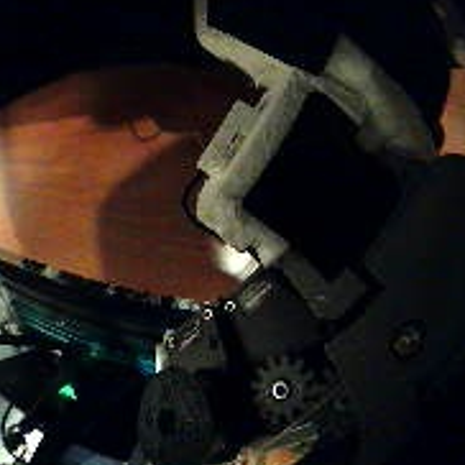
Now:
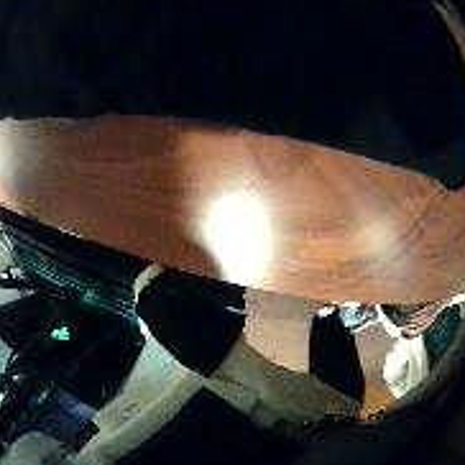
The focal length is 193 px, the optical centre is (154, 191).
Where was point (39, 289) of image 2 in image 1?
[36, 346]
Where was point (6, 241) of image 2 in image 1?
[3, 295]
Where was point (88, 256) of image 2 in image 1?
[97, 308]
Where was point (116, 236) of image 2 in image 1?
[150, 281]
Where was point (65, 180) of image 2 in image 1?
[99, 231]
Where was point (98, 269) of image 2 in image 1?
[104, 319]
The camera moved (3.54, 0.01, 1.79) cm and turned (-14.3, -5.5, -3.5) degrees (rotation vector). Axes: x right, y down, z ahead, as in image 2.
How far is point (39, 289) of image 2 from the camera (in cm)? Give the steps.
Same point in image 1: (36, 346)
Lens distortion: too large to triangulate
Estimated depth ≈ 44.9 cm
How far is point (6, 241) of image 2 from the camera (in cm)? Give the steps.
Same point in image 1: (3, 295)
Lens distortion: too large to triangulate
Estimated depth ≈ 36.7 cm
